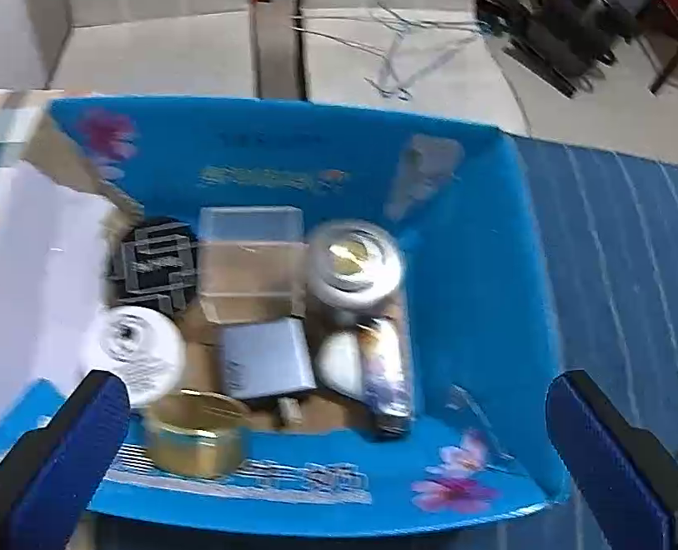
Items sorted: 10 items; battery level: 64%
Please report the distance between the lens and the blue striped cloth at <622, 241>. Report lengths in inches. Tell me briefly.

18.2 inches, roughly.

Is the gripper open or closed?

Open

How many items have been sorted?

10 items

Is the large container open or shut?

Open at the top

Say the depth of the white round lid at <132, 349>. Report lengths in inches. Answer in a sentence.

Its depth is about 12.3 inches.

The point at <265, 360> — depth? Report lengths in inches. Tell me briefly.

13.3 inches.

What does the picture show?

A blue cardboard box with flower prints holds several small items, including a clear plastic container and a gold-coloured round one, with gripper fingers on either side.

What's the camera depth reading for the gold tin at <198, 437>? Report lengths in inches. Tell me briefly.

Maybe 10.4 inches.

